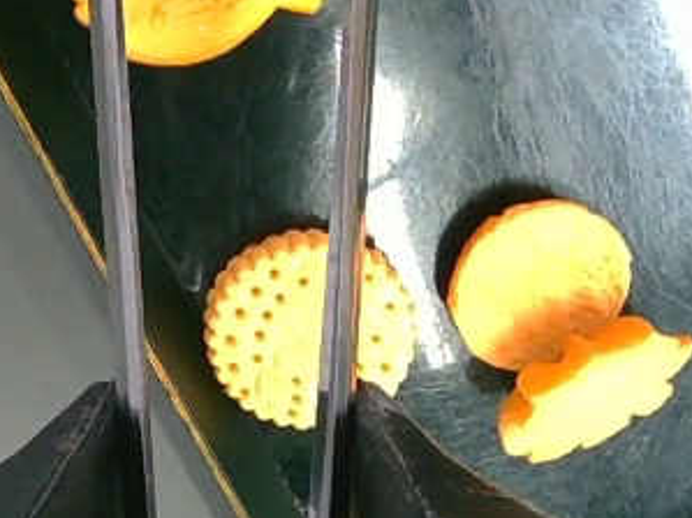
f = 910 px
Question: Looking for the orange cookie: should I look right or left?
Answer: right

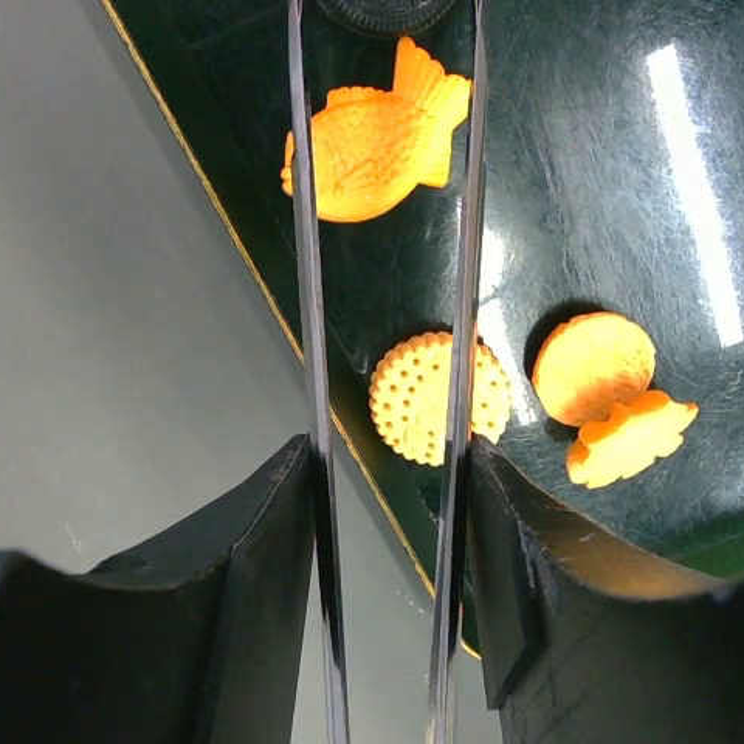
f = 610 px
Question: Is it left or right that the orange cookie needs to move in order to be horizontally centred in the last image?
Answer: left

